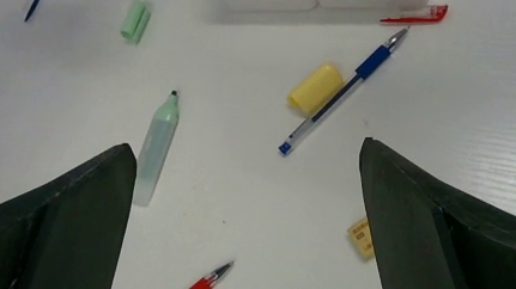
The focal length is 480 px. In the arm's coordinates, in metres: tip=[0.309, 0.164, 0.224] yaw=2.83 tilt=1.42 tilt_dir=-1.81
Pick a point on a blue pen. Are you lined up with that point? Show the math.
Blue pen: pixel (384, 51)
Where the gripper would land if lowered vertically: (387, 261)
Error right in the image ≈ 0.022 m
Error up in the image ≈ 0.148 m
Image right, in the arm's axes = (cos(yaw), sin(yaw)) = (cos(2.83), sin(2.83)) = (-0.952, 0.307)
Image up, in the arm's axes = (-sin(yaw), cos(yaw)) = (-0.307, -0.952)
Move = error right × image right + error up × image up = 0.022 × (-0.952, 0.307) + 0.148 × (-0.307, -0.952) = (-0.066, -0.134) m
New position = tip + move = (0.309, 0.164) + (-0.066, -0.134) = (0.243, 0.030) m
Length of the move = √((-0.066)² + (-0.134)²) = 0.149 m
Lined up (within 0.02 m)? 0.149 ≥ 0.02, so no
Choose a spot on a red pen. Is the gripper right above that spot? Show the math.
Red pen: pixel (206, 284)
Where the gripper would land if lowered vertically: (387, 261)
Error right in the image ≈ -0.131 m
Error up in the image ≈ -0.007 m
Image right, in the arm's axes = (cos(yaw), sin(yaw)) = (cos(2.83), sin(2.83)) = (-0.952, 0.307)
Image up, in the arm's axes = (-sin(yaw), cos(yaw)) = (-0.307, -0.952)
Move = error right × image right + error up × image up = -0.131 × (-0.952, 0.307) + (-0.007) × (-0.307, -0.952) = (0.127, -0.034) m
New position = tip + move = (0.309, 0.164) + (0.127, -0.034) = (0.436, 0.130) m
Length of the move = √(0.127² + (-0.034)²) = 0.131 m
Lined up (within 0.02 m)? 0.131 ≥ 0.02, so no
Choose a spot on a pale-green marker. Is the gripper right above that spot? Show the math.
Pale-green marker: pixel (163, 124)
Where the gripper would land if lowered vertically: (387, 261)
Error right in the image ≈ -0.175 m
Error up in the image ≈ 0.127 m
Image right, in the arm's axes = (cos(yaw), sin(yaw)) = (cos(2.83), sin(2.83)) = (-0.952, 0.307)
Image up, in the arm's axes = (-sin(yaw), cos(yaw)) = (-0.307, -0.952)
Move = error right × image right + error up × image up = -0.175 × (-0.952, 0.307) + 0.127 × (-0.307, -0.952) = (0.128, -0.175) m
New position = tip + move = (0.309, 0.164) + (0.128, -0.175) = (0.437, -0.011) m
Length of the move = √(0.128² + (-0.175)²) = 0.217 m
Lined up (within 0.02 m)? 0.217 ≥ 0.02, so no
